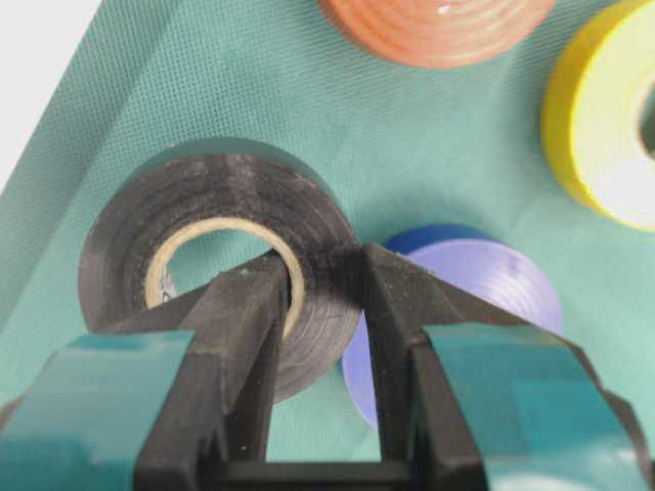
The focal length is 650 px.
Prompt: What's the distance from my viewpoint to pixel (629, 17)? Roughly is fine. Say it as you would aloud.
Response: Nineteen centimetres

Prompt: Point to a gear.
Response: Not in this picture

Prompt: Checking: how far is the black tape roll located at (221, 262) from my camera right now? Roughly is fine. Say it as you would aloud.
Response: Twenty-one centimetres

